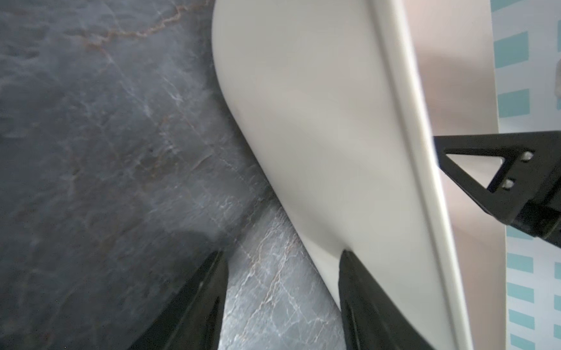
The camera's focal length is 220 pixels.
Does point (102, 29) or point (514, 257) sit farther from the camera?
Point (514, 257), by depth.
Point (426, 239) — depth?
I'd say 6.3 cm.
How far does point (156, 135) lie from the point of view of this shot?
About 8.0 cm from the camera.
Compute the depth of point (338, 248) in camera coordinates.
Close to 9.8 cm.
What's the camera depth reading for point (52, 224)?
The depth is 6.0 cm.
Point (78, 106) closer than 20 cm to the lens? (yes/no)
Yes
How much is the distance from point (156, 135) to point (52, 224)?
Somewhere around 3.9 cm.
